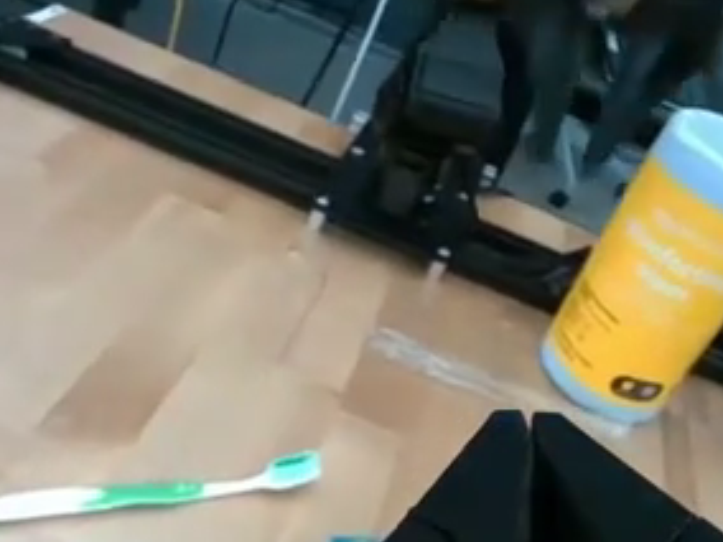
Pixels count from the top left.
Check which of point column 31, row 375 and point column 388, row 296 is farther from the camera.
point column 388, row 296

Check which of point column 668, row 220 and point column 113, row 97 is farther from the camera.
point column 113, row 97

Check which of point column 703, row 164 and point column 199, row 19 is farther from the camera.
point column 199, row 19

Give the depth of point column 273, row 337 relative to the camera. (in m) Digits only.
0.565

What is the direct line distance between point column 199, row 19 and point column 31, row 375 (m)? Digits only.
2.863

Estimate the real-world distance between point column 273, row 337 and point column 668, row 220. (in m) Digits only.
0.273

Tell me how far it is between point column 388, row 296 and point column 113, row 97. (in m) Digits only.
0.295

